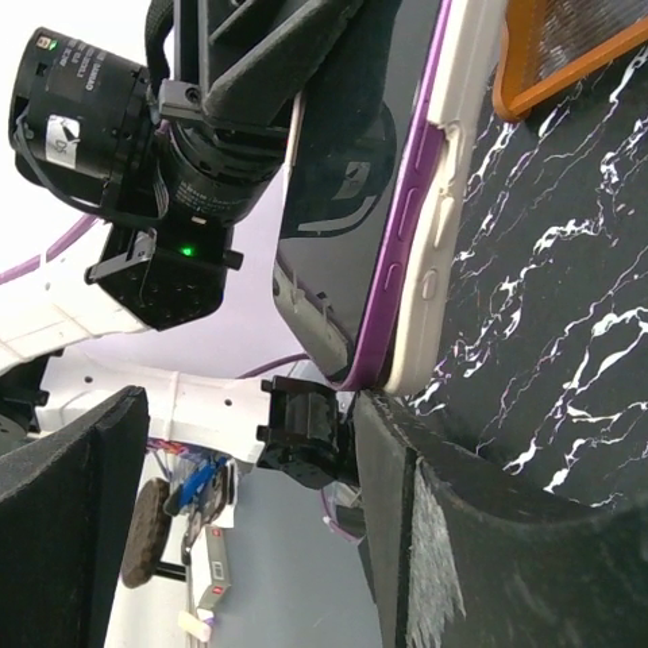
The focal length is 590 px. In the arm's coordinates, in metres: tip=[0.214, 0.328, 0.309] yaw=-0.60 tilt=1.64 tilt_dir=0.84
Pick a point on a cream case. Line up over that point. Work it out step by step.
Cream case: at (442, 230)
Going straight down, the gripper lands: right of the image
Gap right in the image ≈ 0.061 m (as if seen from straight overhead; perspective puts the point's pixel left of the landing spot)
Gap up in the image ≈ 0.004 m
Image right, in the arm's axes = (cos(yaw), sin(yaw)) = (cos(-0.60), sin(-0.60)) = (0.825, -0.565)
Image up, in the arm's axes = (-sin(yaw), cos(yaw)) = (0.565, 0.825)
Move = gap right × image right + gap up × image up = 0.061 × (0.825, -0.565) + 0.004 × (0.565, 0.825) = (0.053, -0.031) m
Goal = tip + move = (0.214, 0.328) + (0.053, -0.031) = (0.267, 0.297) m
Distance to move = √(0.053² + (-0.031)²) = 0.061 m
Lined up before moving (within 0.02 m)? 0.061 ≥ 0.02, so no
